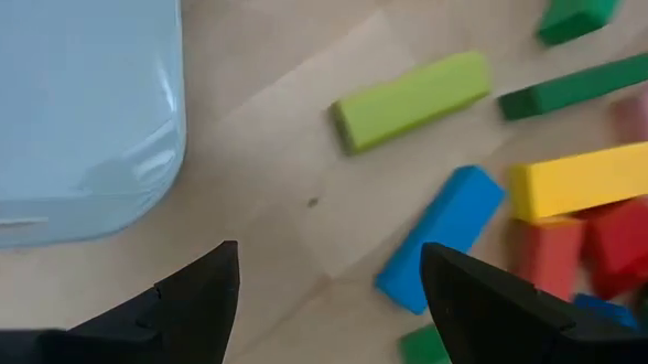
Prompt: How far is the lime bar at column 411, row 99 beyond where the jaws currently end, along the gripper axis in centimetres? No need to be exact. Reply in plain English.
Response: I'd say 7 centimeters.

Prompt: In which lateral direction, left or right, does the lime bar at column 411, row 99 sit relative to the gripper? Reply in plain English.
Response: Easy: right.

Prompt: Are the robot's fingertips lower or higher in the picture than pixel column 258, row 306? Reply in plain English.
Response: In the picture, the robot's fingertips appear higher than pixel column 258, row 306.

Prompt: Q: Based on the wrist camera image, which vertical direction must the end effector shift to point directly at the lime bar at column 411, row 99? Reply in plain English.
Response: Head up to aim at the lime bar at column 411, row 99.

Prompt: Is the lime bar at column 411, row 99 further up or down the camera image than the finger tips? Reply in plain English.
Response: The lime bar at column 411, row 99 is further up in the camera image.

